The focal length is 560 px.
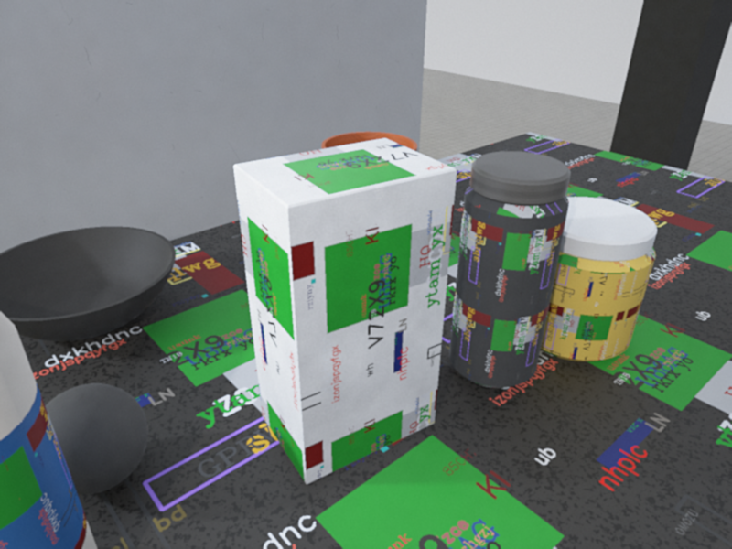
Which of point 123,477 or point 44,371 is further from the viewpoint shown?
point 44,371

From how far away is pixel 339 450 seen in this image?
31.0 centimetres

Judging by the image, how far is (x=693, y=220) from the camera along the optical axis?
2.034 ft

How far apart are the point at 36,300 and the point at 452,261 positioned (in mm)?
359

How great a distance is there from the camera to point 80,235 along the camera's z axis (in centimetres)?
48.7

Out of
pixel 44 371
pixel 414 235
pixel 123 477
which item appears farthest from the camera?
pixel 44 371

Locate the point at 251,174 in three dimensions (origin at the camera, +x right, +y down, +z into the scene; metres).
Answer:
(-0.053, -0.046, 0.258)

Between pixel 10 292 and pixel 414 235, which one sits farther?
pixel 10 292

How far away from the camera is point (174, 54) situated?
0.754 meters

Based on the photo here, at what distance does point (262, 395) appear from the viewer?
339mm

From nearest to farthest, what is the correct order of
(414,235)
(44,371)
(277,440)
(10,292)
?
(414,235), (277,440), (44,371), (10,292)

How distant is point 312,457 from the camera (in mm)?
300

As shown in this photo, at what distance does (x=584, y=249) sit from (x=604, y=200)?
0.074 meters

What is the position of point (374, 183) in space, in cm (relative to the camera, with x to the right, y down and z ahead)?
(0.4, -4.0, 24.9)

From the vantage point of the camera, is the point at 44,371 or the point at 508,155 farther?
the point at 44,371

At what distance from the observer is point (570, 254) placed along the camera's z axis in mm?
367

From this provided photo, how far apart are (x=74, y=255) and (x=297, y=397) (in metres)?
0.309

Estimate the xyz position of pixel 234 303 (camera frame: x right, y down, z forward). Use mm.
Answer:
(-109, 24, 467)

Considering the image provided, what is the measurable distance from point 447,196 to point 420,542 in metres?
0.171

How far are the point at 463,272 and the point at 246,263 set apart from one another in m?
0.135

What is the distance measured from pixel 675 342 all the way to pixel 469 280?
0.631 ft

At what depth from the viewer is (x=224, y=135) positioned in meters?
0.848

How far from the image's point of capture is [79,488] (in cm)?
27.8
